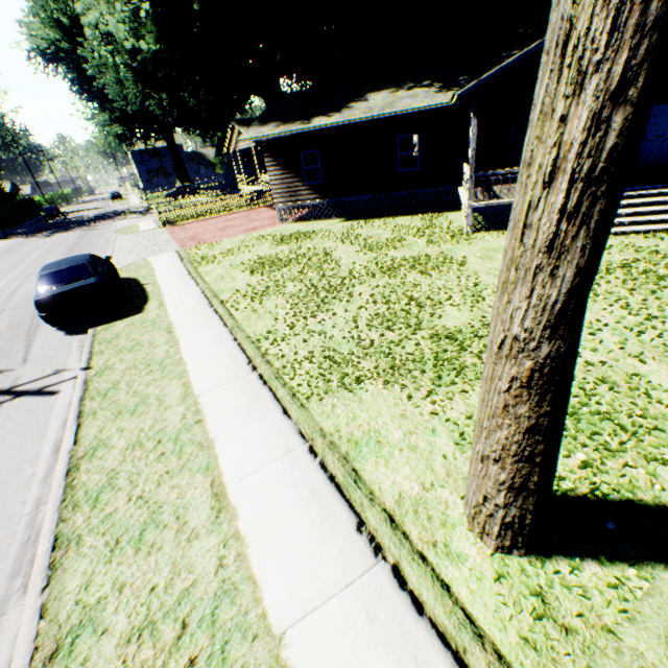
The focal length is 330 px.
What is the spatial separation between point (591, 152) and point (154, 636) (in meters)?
4.76

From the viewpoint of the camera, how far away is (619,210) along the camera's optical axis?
10.6 meters

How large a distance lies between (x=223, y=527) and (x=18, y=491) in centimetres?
347

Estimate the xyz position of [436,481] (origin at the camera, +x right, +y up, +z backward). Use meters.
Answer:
(1.23, -1.77, -4.00)

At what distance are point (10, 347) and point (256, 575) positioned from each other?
34.6 feet

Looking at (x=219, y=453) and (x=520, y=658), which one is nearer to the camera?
(x=520, y=658)

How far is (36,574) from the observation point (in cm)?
361

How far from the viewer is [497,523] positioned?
3.07 meters

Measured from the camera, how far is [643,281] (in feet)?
24.8

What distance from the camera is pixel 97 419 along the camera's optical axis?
19.1 ft

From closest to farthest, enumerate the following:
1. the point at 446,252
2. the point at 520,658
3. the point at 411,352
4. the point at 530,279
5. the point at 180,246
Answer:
1. the point at 530,279
2. the point at 520,658
3. the point at 411,352
4. the point at 446,252
5. the point at 180,246

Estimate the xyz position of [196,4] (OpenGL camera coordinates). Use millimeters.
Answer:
(-6161, 14781, -14992)

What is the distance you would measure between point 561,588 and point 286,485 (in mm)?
2873

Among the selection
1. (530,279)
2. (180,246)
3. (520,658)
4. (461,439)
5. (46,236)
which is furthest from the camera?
(46,236)

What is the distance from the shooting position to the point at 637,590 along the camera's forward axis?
113 inches

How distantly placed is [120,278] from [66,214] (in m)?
54.3

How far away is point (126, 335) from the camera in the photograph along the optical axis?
28.6ft

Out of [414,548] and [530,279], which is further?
[414,548]

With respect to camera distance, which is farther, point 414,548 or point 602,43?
point 414,548

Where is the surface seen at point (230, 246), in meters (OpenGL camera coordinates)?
(-5.13, 4.30, -16.48)

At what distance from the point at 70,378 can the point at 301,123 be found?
14826mm

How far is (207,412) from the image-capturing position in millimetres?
5562

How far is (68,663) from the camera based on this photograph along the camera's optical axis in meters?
2.90
